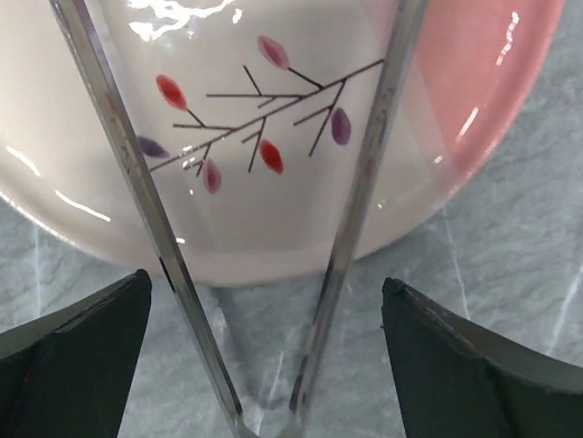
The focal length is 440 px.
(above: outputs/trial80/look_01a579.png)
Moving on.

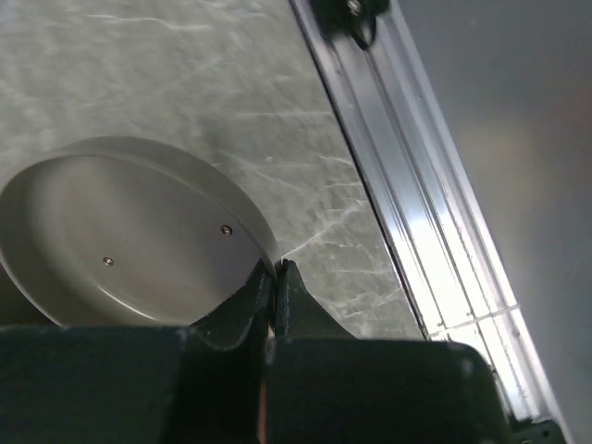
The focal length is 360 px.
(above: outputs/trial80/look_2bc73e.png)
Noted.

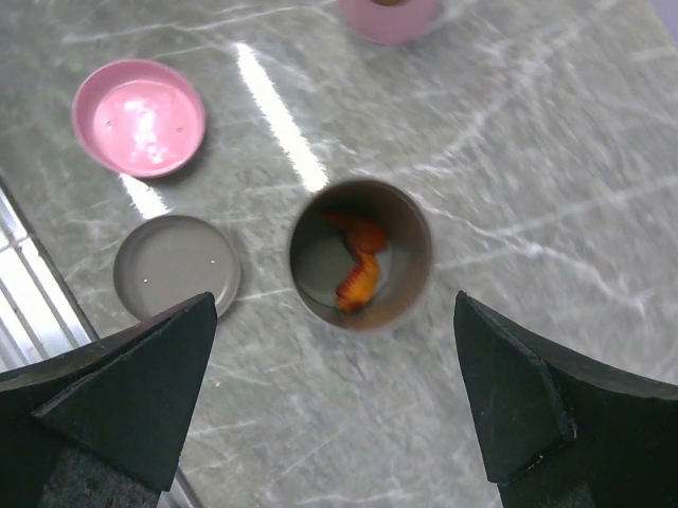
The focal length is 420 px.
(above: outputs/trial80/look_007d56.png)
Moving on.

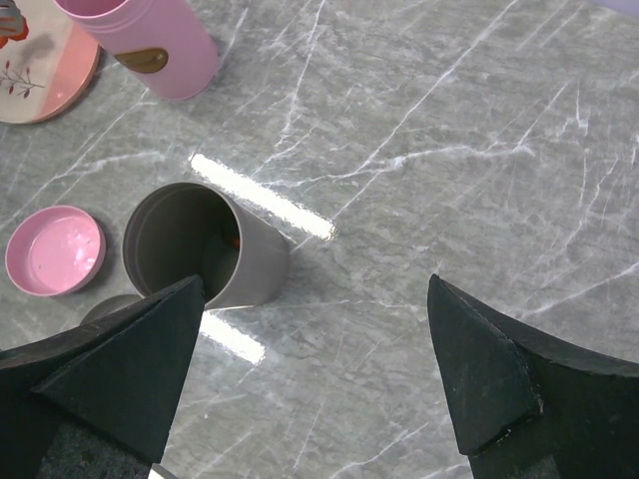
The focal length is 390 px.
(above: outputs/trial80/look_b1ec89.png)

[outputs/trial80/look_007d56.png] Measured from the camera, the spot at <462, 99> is 448 mm away.
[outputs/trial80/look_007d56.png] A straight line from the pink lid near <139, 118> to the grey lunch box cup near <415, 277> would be 309 mm long.
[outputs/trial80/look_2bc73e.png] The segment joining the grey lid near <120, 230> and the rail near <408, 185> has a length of 269 mm.
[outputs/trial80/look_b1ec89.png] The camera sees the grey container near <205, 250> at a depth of 461 mm.
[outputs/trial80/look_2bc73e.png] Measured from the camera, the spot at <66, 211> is 149 mm away.
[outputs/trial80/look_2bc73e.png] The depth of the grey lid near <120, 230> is 157 mm.
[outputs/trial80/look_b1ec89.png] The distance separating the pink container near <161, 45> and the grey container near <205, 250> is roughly 227 mm.
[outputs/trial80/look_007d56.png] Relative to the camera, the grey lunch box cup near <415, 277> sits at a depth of 306 mm.
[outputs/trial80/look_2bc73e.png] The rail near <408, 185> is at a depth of 348 mm.
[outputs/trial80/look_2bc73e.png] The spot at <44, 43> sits 377 mm from the camera.
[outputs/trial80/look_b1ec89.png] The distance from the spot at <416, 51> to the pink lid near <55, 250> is 508 mm.
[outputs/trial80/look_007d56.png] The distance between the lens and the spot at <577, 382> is 72 mm.
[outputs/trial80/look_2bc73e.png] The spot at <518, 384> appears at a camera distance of 343 mm.
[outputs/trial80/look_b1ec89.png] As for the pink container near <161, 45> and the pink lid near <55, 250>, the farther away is the pink lid.
